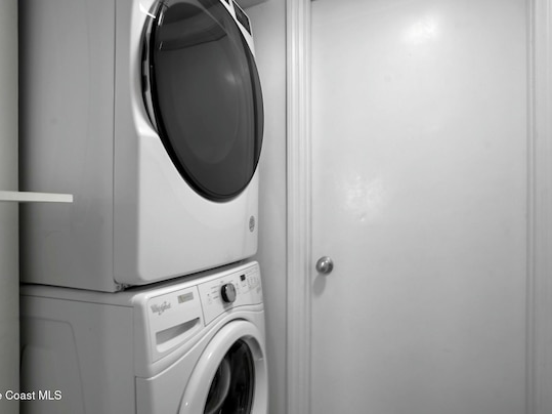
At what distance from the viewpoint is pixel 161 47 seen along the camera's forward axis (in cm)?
68

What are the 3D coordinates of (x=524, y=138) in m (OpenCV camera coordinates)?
(0.82, -0.22, 1.09)

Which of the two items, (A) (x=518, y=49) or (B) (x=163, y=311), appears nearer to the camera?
(B) (x=163, y=311)

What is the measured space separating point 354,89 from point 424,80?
0.80 ft

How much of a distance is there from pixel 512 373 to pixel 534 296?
0.28 meters

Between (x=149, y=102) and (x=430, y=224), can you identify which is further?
(x=430, y=224)

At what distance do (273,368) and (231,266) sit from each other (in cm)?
56

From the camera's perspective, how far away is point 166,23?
0.69m

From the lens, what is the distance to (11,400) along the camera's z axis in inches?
27.6

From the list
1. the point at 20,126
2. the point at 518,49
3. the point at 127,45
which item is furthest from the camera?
the point at 518,49

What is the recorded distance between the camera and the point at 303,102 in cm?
128

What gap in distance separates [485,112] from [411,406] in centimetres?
110

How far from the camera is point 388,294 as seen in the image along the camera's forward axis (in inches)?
48.7

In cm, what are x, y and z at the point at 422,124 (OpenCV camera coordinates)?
(54, -30, 119)

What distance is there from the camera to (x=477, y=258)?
44.8 inches

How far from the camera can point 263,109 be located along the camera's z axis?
4.01ft

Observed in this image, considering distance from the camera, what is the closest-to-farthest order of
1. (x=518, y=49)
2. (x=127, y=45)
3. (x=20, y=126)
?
1. (x=127, y=45)
2. (x=20, y=126)
3. (x=518, y=49)

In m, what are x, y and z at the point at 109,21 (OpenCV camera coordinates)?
(-0.37, -0.41, 0.67)

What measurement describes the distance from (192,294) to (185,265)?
0.25ft

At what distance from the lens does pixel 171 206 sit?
28.0 inches

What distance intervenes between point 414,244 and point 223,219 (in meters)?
0.74

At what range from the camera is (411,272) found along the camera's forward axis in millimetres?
1210

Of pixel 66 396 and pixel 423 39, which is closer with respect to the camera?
pixel 66 396
